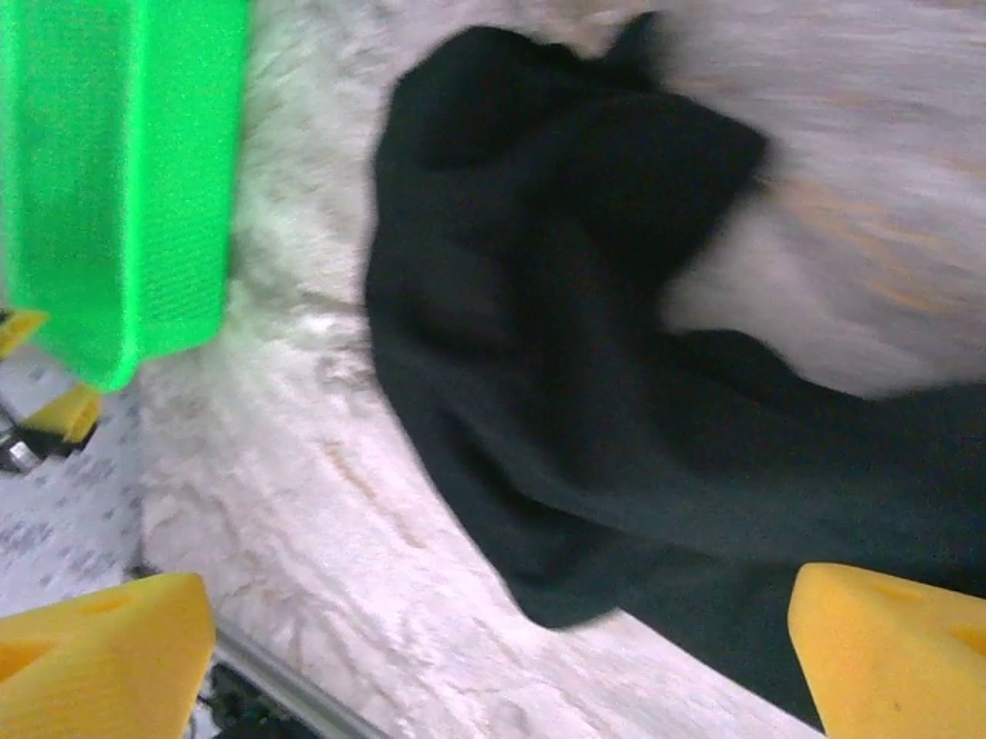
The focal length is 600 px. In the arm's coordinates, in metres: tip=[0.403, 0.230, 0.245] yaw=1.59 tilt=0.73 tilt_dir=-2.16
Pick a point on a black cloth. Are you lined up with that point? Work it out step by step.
Black cloth: at (644, 470)
Where the gripper would land if it went straight down: (717, 467)
Gap right in the picture ≈ -0.021 m
Gap up in the picture ≈ -0.003 m
Picture right, in the arm's axes = (cos(yaw), sin(yaw)) = (cos(1.59), sin(1.59)) = (-0.019, 1.000)
Picture up, in the arm's axes = (-sin(yaw), cos(yaw)) = (-1.000, -0.019)
Move = gap right × picture right + gap up × picture up = -0.021 × (-0.019, 1.000) + (-0.003) × (-1.000, -0.019) = (0.003, -0.021) m
New position = tip + move = (0.403, 0.230) + (0.003, -0.021) = (0.406, 0.209) m
Distance to move = √(0.003² + (-0.021)²) = 0.021 m
Lined up (within 0.02 m)? 0.021 ≥ 0.02, so no
